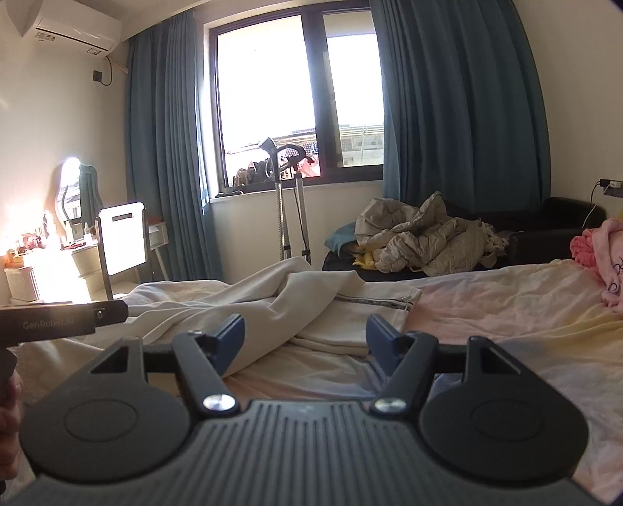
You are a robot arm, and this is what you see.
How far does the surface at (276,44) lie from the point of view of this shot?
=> Roughly 5.7 ft.
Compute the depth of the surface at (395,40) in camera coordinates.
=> Roughly 4.5 ft.
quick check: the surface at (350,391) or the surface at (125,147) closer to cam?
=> The nearer one is the surface at (350,391).
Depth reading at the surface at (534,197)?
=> About 4.9 ft from the camera.
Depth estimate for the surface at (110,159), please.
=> Looks like 5.6 ft.
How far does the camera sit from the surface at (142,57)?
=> That's 5.4 ft.
